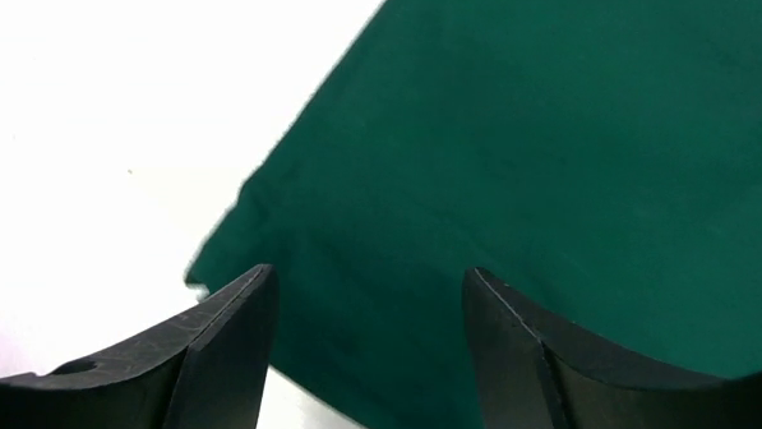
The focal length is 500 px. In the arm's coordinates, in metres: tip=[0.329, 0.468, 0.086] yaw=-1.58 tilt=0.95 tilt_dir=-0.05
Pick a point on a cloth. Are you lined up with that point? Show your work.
Cloth: at (553, 112)
Where the gripper would land if lowered vertically: (355, 263)
Error right in the image ~ 0.080 m
Error up in the image ~ 0.061 m
Image right, in the arm's axes = (cos(yaw), sin(yaw)) = (cos(-1.58), sin(-1.58)) = (-0.009, -1.000)
Image up, in the arm's axes = (-sin(yaw), cos(yaw)) = (1.000, -0.009)
Move = error right * image right + error up * image up = 0.080 * (-0.009, -1.000) + 0.061 * (1.000, -0.009) = (0.060, -0.081) m
Goal = tip + move = (0.329, 0.468) + (0.060, -0.081) = (0.389, 0.387) m
Distance to move = sqrt(0.060**2 + (-0.081)**2) = 0.101 m
Lined up (within 0.02 m)? 0.101 >= 0.02, so no
